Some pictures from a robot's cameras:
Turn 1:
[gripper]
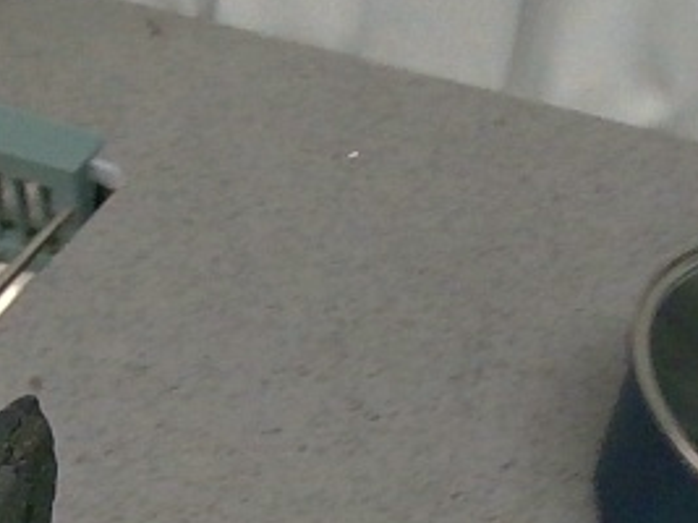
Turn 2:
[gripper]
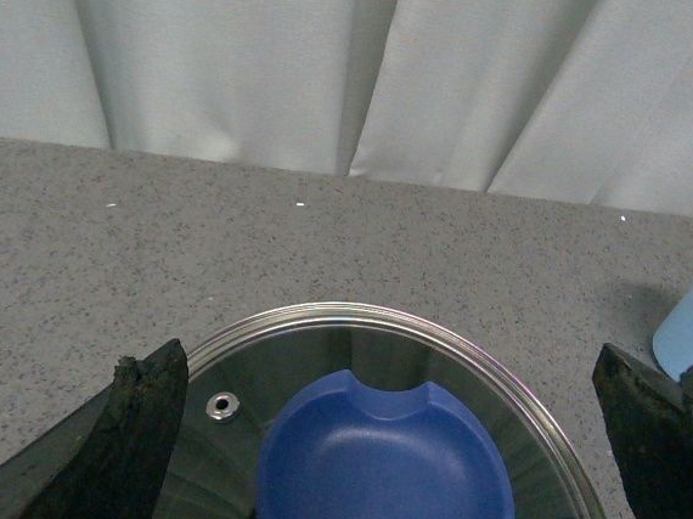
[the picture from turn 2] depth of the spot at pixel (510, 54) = 35.3 centimetres
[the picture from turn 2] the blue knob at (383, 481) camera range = 10.9 centimetres
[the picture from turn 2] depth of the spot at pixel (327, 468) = 10.9 centimetres
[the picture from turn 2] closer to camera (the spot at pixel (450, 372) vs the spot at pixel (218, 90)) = the spot at pixel (450, 372)
